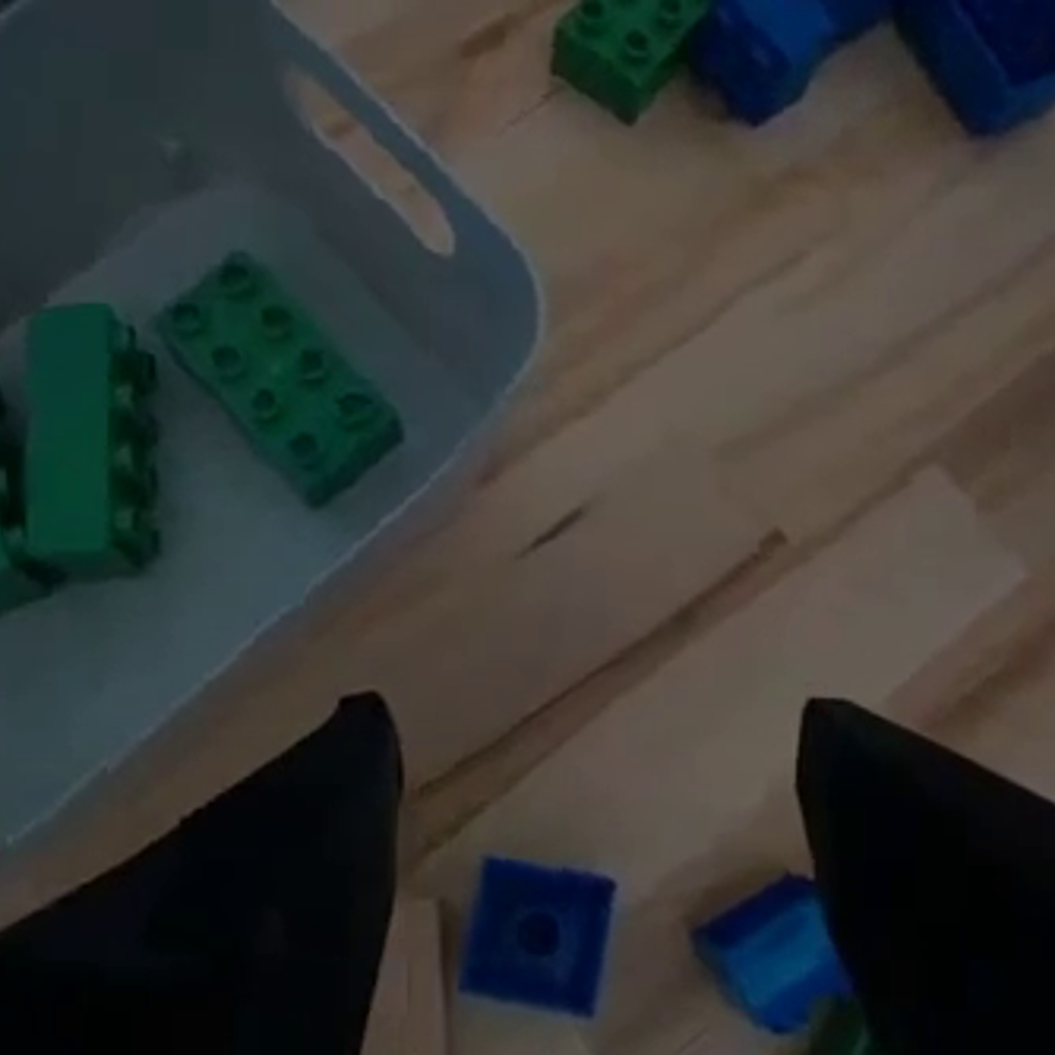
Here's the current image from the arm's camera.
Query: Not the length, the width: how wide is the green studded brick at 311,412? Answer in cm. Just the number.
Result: 3.1
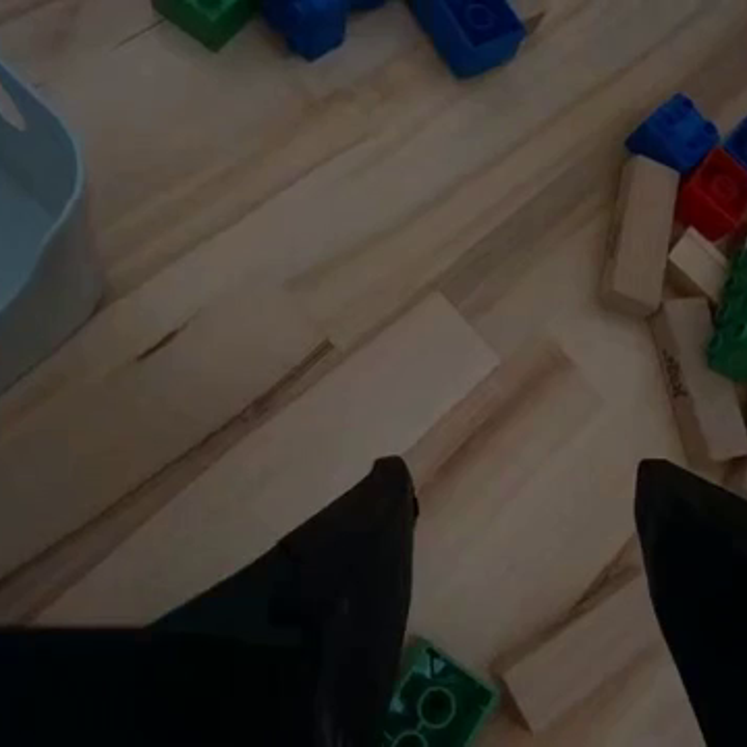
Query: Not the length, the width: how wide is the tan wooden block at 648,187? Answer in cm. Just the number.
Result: 2.8
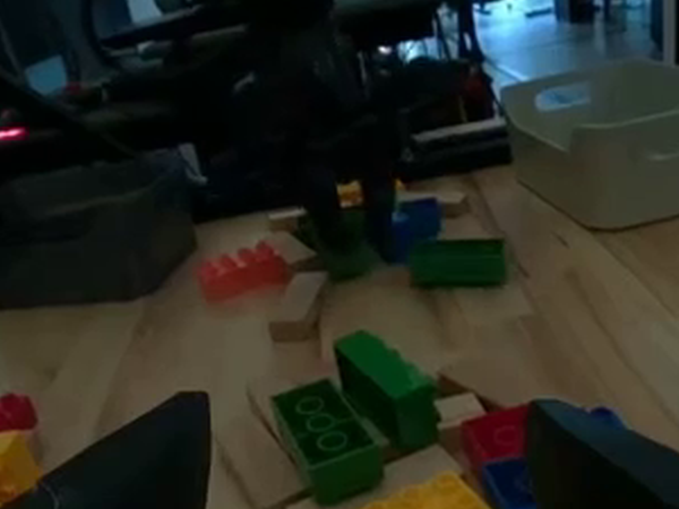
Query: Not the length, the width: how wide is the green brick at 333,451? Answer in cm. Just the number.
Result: 3.3
